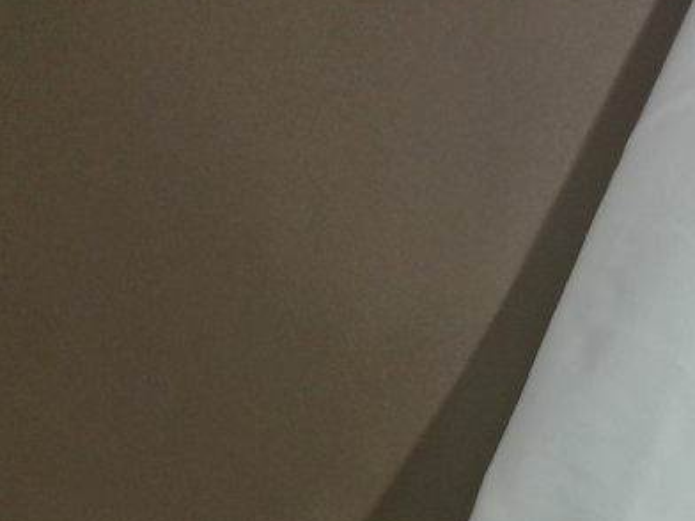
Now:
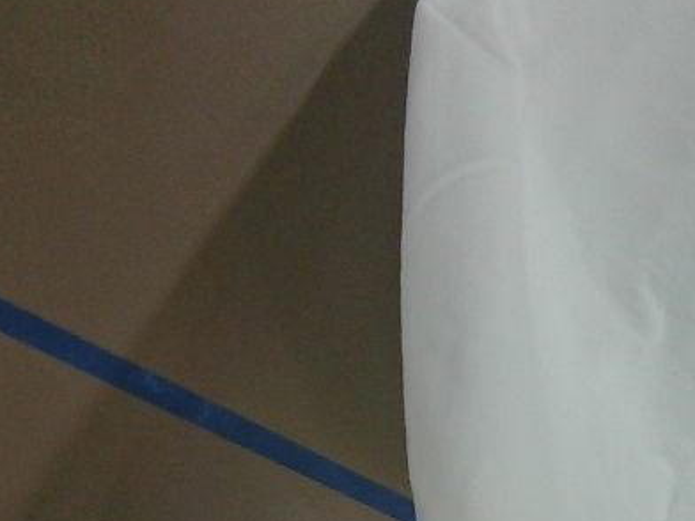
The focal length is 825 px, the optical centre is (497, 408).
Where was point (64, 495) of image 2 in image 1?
out of view
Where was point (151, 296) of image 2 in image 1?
out of view
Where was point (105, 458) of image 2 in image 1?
out of view
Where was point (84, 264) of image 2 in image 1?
out of view
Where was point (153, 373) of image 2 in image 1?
out of view
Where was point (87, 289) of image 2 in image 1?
out of view
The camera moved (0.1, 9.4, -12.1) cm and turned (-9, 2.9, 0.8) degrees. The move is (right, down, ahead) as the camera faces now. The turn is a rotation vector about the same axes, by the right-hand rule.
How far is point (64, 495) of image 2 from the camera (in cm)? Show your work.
Same point in image 1: out of view, so can't triangulate
Depth ≈ 27.8 cm
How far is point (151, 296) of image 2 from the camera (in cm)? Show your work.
Same point in image 1: out of view, so can't triangulate
Depth ≈ 27.7 cm
